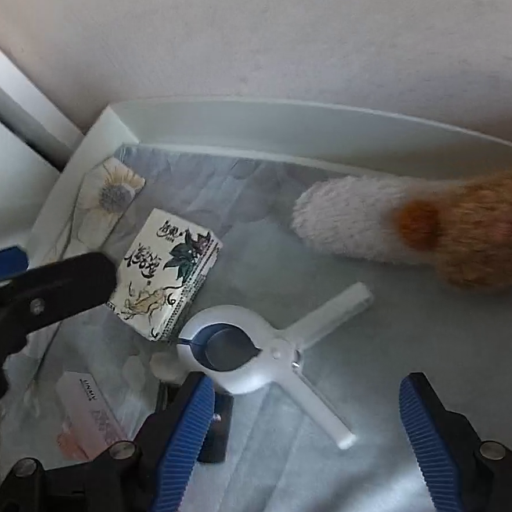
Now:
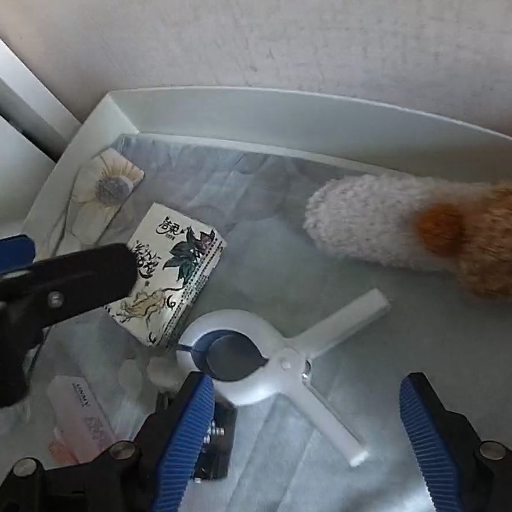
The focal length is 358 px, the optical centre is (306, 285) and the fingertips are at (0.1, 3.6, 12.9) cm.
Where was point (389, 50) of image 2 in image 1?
[367, 58]
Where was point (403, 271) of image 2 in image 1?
[384, 266]
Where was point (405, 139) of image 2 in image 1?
[384, 140]
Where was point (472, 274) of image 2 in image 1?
[449, 265]
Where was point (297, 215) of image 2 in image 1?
[287, 215]
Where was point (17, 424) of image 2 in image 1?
[26, 420]
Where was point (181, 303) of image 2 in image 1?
[181, 300]
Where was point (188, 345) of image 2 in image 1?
[188, 338]
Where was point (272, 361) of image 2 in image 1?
[264, 351]
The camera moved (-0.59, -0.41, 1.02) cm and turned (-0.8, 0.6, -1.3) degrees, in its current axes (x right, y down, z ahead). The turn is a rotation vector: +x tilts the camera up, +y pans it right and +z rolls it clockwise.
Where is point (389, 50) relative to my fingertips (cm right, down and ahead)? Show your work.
Match in image 1: (367, 58)
Lens distortion: too large to triangulate
Estimated depth: about 11.3 cm
Right of the camera: about 3.2 cm
Down from the camera: about -9.0 cm
From the fingertips = (right, down, depth) - fingertips = (3.2, -9.0, 11.3) - (0.1, 3.6, 12.9) = (3.1, -12.6, -1.6) cm
Between the fingers? no
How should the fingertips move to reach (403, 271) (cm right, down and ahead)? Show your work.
Match in image 1: (384, 266)
Lens distortion: small
With the camera's turn undone = (384, 266) rotated by (0.8, -0.6, 1.3) degrees = (381, 263)
Shift in x = 381 - 403 = -22 px
Pixels from centre = 381 - 306 = 75 px
Depth = (focal length * move right - pixels from centre * move ahead) / shift = (358 * (-0.59) - 75 * 1.02) / (-22) = (-211.22 - 76.5) / (-22) = -287.72 / (-22) = 13.1 cm
Right of the camera = (x - centre x) * depth / focal length = (403 - 306) * 13.1 / 358 = 3.5 cm
Down from the camera = (y - centre y) * depth / focal length = (271 - 285) * 13.1 / 358 = -0.5 cm
From the fingertips = (right, down, depth) - fingertips = (3.5, -0.5, 13.1) - (0.1, 3.6, 12.9) = (3.4, -4.1, 0.2) cm
Between the fingers? no
